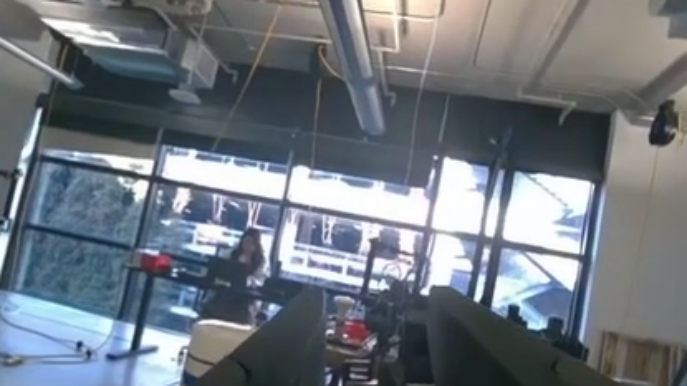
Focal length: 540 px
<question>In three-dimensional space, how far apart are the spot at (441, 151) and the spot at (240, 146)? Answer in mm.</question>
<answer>Roughly 1876 millimeters in a straight line.</answer>
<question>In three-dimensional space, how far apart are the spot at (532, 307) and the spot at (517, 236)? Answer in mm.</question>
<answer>Roughly 630 millimeters in a straight line.</answer>
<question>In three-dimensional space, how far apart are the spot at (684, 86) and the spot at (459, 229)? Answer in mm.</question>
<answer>Roughly 2036 millimeters in a straight line.</answer>
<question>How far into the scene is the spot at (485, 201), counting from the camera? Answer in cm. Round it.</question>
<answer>485 centimeters or so.</answer>
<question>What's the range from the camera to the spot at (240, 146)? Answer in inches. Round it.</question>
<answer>It's about 201 inches away.</answer>
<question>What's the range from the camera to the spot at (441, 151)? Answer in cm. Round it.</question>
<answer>The camera is 497 centimeters from the spot at (441, 151).</answer>
